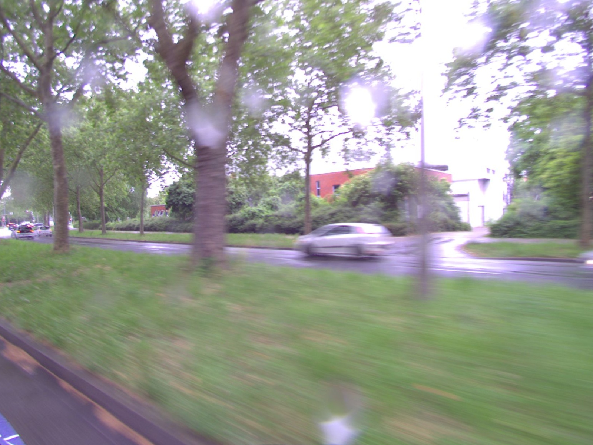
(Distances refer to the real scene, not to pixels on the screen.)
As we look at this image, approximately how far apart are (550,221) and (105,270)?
22363 mm

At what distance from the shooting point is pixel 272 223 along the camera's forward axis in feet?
108

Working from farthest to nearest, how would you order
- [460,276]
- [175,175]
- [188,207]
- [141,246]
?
1. [188,207]
2. [175,175]
3. [141,246]
4. [460,276]

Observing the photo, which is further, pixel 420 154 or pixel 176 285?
pixel 176 285

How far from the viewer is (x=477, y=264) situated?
48.6 feet

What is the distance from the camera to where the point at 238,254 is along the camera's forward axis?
7719mm

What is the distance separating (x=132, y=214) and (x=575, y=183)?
250ft

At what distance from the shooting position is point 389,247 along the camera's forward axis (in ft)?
46.4

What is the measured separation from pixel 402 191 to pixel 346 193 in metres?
6.72

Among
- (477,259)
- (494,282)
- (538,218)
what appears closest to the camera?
(494,282)

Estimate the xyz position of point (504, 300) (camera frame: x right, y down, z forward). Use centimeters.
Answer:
(357, 130, 659)

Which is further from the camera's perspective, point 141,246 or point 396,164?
point 141,246

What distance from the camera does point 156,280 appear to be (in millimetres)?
8021

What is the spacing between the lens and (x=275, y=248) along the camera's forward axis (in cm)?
2343

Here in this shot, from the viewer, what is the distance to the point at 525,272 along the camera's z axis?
14.3m

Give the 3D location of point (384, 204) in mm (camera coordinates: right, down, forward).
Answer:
(6571, -1319, 28150)

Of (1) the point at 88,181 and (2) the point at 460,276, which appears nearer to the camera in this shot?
(2) the point at 460,276

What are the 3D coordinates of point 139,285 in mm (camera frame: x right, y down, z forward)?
(-3166, 1223, 7259)

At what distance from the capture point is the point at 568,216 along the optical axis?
20.8 metres

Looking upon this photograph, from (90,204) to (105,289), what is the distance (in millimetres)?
59883

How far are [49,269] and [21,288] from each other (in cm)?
213

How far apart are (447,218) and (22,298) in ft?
99.5

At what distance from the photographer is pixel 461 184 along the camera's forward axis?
49.4 metres
